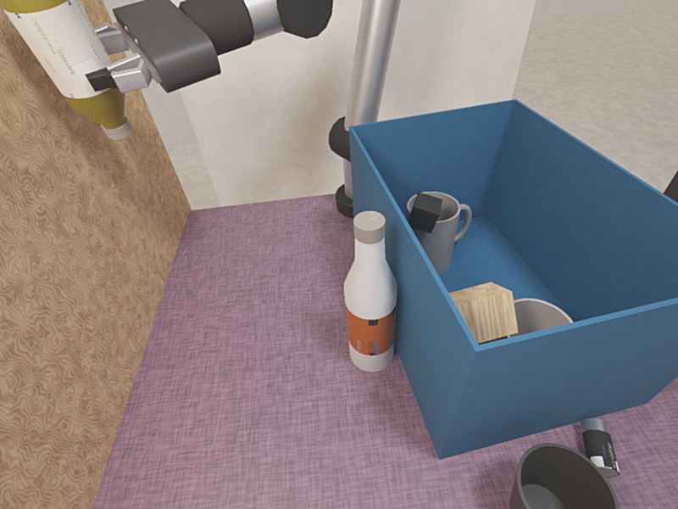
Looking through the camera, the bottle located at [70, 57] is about 13.8 inches away.
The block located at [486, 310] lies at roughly 14.4 inches from the camera.
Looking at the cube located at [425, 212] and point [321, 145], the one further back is point [321, 145].
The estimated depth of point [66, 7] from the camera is 12.9 inches.
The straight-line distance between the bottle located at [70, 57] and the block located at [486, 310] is 18.4 inches.
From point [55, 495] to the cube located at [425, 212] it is 19.6 inches.
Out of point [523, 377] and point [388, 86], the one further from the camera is point [388, 86].
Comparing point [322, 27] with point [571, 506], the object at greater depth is point [322, 27].
